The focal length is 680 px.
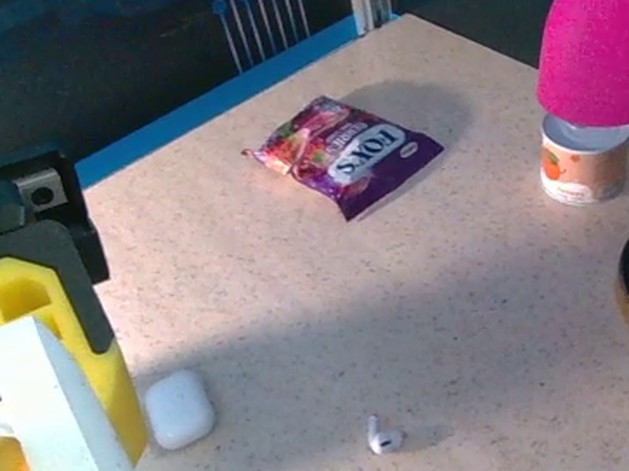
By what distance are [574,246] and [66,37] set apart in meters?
0.571

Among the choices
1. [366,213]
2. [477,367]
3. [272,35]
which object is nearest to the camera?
[477,367]

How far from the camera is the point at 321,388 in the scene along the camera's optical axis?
51.8cm

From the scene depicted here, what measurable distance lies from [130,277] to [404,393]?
0.294 m

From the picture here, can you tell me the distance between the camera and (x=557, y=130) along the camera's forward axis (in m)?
0.576

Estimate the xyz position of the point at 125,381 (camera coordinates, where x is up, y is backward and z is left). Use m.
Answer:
(-0.033, -0.155, 0.042)

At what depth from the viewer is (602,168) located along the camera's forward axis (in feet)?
1.847

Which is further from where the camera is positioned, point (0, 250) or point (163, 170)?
point (163, 170)

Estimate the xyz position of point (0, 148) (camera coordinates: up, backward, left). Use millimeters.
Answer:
(98, -771, 348)

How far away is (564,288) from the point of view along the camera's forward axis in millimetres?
533

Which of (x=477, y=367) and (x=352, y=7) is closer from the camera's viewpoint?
(x=477, y=367)

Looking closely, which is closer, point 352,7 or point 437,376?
point 437,376

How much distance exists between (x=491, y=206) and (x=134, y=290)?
0.338 meters

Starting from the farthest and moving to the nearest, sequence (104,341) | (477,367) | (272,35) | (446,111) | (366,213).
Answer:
1. (272,35)
2. (446,111)
3. (366,213)
4. (477,367)
5. (104,341)

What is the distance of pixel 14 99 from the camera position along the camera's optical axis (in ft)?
2.463

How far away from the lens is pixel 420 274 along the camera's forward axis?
0.576 m

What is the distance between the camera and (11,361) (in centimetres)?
10.7

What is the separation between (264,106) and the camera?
0.812 m

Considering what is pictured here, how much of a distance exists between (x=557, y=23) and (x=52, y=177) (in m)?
0.358

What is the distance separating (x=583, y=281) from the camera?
0.534 metres

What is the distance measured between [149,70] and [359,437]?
1.753 feet

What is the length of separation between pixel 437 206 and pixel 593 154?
5.77 inches

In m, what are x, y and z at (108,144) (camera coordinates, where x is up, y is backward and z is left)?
(0.111, -0.841, 0.250)
